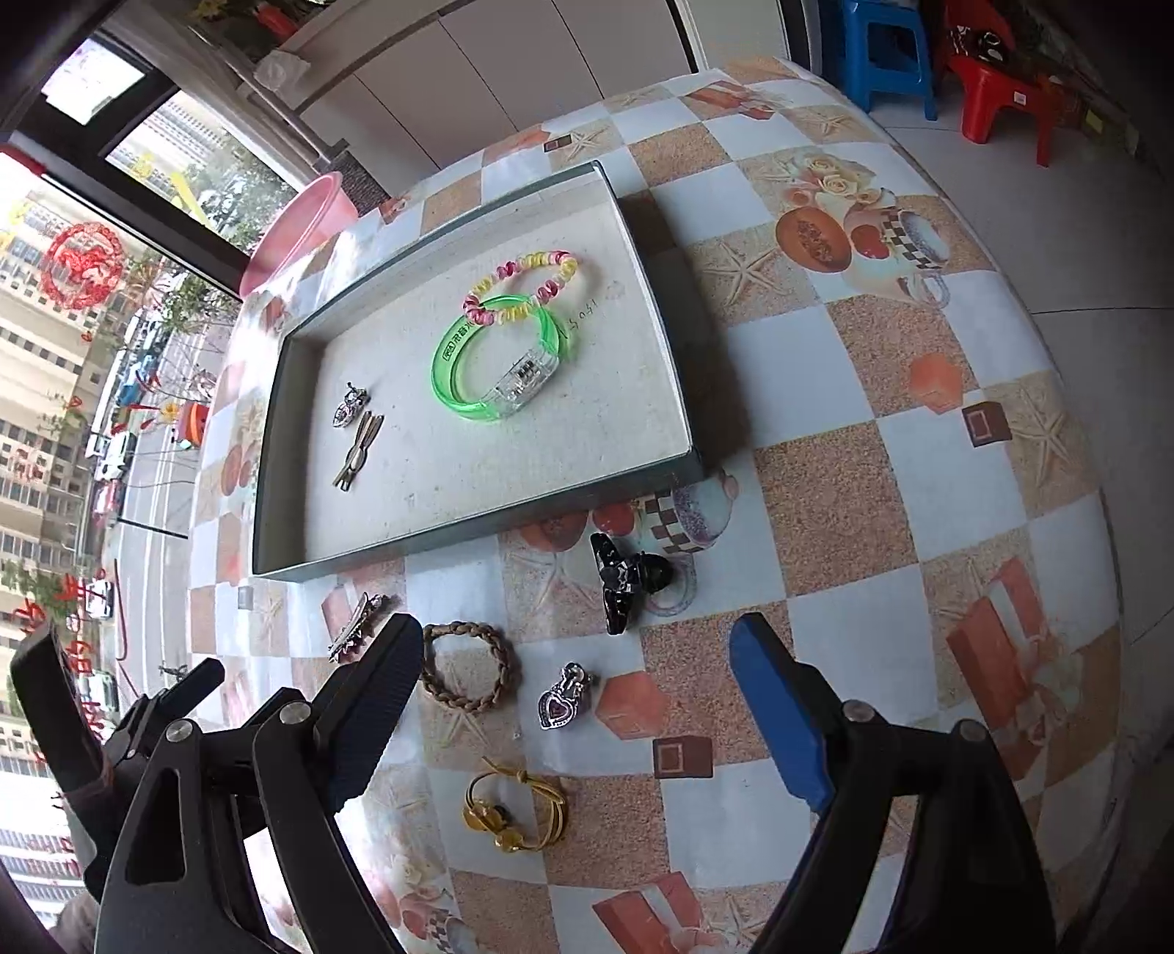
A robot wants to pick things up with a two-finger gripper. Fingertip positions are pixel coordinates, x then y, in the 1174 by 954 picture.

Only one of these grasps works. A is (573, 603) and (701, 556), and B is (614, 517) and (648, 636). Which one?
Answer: A

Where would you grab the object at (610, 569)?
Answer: [[585, 589], [689, 565]]

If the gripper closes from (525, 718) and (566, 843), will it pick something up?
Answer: No

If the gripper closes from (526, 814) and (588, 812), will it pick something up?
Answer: No

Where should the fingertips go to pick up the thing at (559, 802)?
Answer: [[486, 757], [613, 809]]

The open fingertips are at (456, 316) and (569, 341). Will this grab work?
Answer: Yes

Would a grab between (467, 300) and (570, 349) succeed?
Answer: Yes

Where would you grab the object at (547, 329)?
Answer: [[460, 310], [573, 346]]

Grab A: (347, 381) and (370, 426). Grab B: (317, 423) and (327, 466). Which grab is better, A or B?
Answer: A

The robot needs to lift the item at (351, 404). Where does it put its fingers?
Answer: [[356, 379], [370, 418]]

